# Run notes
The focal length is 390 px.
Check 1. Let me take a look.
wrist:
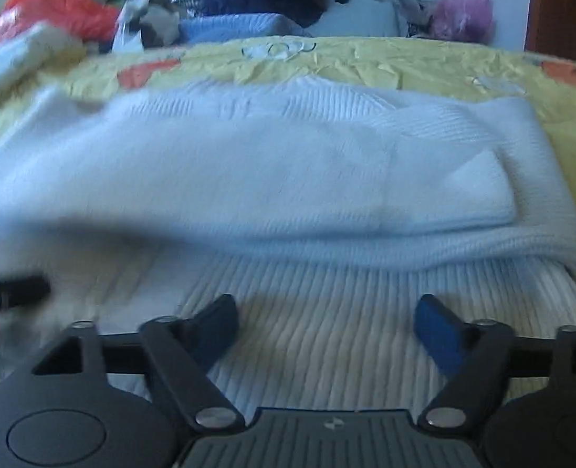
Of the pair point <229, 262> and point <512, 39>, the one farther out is point <512, 39>.
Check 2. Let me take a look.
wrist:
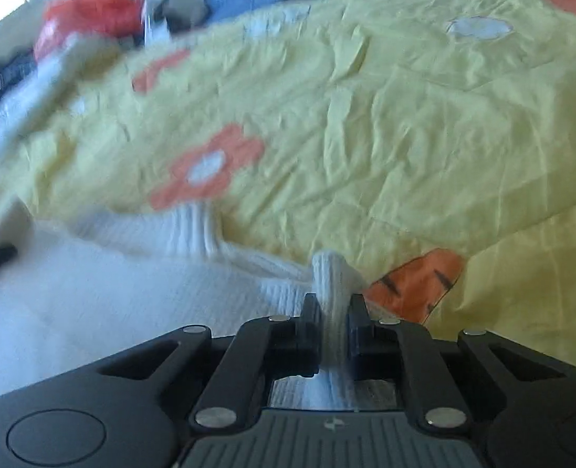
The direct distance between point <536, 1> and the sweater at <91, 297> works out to 488 mm.
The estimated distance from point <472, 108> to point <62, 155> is 479 mm.
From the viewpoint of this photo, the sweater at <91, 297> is 196 mm away.
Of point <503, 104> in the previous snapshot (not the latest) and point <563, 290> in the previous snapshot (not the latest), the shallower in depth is point <563, 290> in the previous snapshot (not the latest).
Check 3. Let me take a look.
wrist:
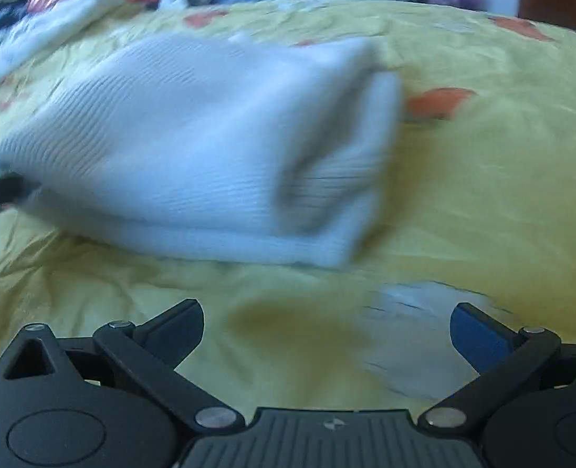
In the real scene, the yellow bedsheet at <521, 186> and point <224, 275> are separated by 192 mm, point to point.
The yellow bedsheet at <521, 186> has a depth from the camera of 222 mm.
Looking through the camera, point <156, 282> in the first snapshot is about 178 mm away.
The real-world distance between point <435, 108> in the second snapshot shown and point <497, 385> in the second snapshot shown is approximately 227 mm.
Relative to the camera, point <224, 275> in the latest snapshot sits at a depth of 195 mm.
